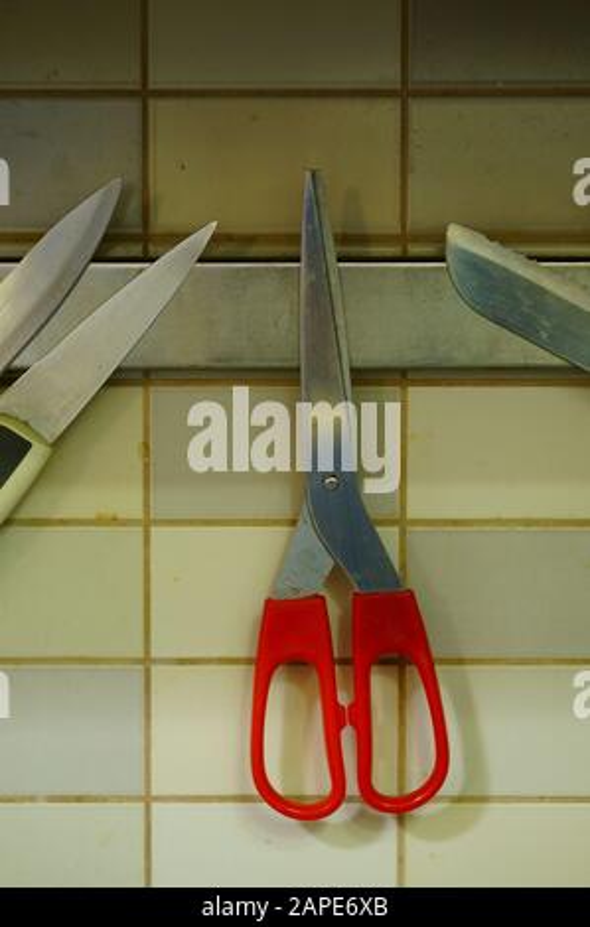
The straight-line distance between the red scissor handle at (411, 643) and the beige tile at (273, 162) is 19 cm.
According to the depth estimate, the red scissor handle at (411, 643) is 60 cm from the camera.
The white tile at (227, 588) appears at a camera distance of 62 cm.
